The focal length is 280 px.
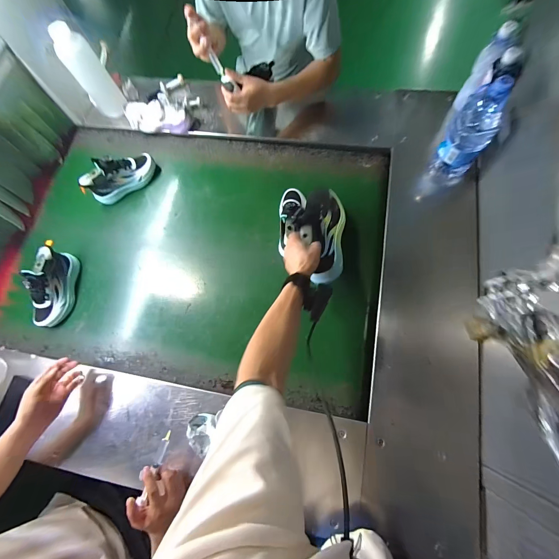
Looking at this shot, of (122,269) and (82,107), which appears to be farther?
(82,107)

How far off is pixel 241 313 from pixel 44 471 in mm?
638

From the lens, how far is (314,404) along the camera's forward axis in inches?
26.99

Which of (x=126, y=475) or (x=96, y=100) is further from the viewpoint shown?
(x=96, y=100)

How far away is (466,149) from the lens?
0.727m

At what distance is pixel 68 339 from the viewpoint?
80.7cm

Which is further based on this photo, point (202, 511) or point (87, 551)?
point (87, 551)

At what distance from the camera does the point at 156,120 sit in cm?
96.8

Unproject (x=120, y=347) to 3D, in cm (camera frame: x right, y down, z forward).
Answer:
(-43.8, 19.0, 78.2)

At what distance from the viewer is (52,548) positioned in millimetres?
573

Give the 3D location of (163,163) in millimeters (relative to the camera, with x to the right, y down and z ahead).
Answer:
(-384, -386, 946)

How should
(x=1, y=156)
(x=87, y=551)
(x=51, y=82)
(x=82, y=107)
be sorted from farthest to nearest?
(x=82, y=107), (x=51, y=82), (x=1, y=156), (x=87, y=551)

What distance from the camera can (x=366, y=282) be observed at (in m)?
0.771

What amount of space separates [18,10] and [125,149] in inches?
15.52

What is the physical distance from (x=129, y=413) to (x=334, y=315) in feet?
1.909

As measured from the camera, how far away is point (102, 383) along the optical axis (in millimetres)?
758

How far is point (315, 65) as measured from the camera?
0.859 metres

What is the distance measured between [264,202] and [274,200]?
0.032m

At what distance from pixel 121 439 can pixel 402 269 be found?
32.63 inches

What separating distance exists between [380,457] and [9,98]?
1338 millimetres

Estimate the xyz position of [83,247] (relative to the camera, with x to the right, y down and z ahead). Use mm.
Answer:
(-614, -97, 892)

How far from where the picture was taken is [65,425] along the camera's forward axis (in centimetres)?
69.7

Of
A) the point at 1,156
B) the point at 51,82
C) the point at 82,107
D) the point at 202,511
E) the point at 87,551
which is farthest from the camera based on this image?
the point at 82,107
